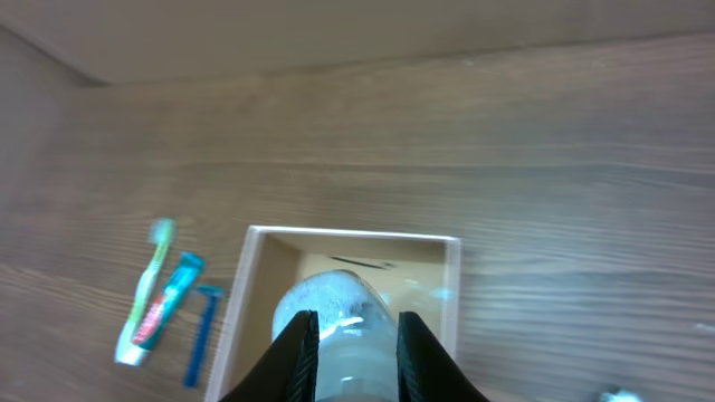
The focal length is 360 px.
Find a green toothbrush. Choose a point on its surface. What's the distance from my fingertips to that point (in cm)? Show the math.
Where the fingertips would meet: at (353, 332), depth ≈ 9.5 cm
Green toothbrush: at (127, 353), depth ≈ 44.5 cm
Ahead = object depth - fingertip depth = 44.5 - 9.5 = 35.0 cm
Right of the fingertips ≈ -28.1 cm
Down from the fingertips ≈ 15.6 cm
Total distance = √(ahead² + right² + down²) = √(35.0² + (-28.1)² + 15.6²) = 47.5 cm
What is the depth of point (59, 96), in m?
0.764
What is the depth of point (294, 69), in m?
0.561
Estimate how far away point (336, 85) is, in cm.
51.9
